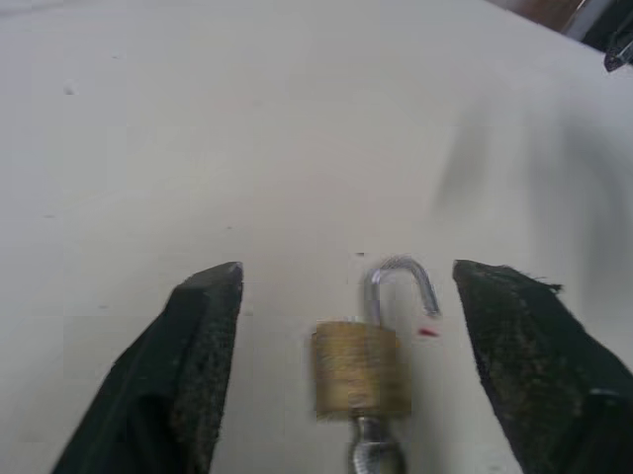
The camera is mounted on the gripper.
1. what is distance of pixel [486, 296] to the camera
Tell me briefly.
0.083 m or so.
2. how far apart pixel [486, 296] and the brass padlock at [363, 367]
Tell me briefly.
Looks like 0.043 m.
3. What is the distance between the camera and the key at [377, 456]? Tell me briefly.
Looks like 0.100 m.
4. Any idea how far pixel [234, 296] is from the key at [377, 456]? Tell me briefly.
My estimate is 0.056 m.
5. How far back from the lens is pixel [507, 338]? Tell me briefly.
It's about 0.073 m away.
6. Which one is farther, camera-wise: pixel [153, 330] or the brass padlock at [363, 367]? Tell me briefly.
Farther: the brass padlock at [363, 367]
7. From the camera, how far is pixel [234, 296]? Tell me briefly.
0.090 m.
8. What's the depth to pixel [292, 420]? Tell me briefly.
It's about 0.099 m away.
